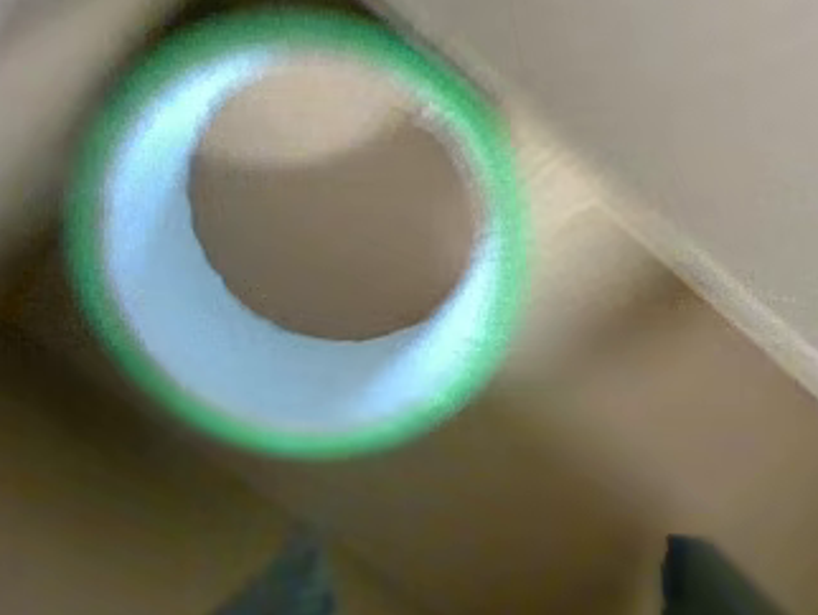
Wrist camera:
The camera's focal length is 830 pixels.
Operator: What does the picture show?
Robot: A close view of a green ring-shaped roll, likely tape, with a pale inner surface, against brown and beige surfaces.
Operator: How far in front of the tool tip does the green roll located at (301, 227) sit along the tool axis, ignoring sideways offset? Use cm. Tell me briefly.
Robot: Around 11.9 cm to go.
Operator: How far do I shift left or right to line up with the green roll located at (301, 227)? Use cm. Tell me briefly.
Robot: Maybe 5.1 cm left.
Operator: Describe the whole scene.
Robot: A green roll with a whitish-blue inside fills much of the upper left, with brown surfaces around it that look like cardboard. A pale edge runs diagonally down the right side, with a greyish-beige surface beyond it. Two dark, blurry shapes, probably gripper tips, poke in at the bottom.
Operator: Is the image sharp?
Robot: No, it's quite blurry.
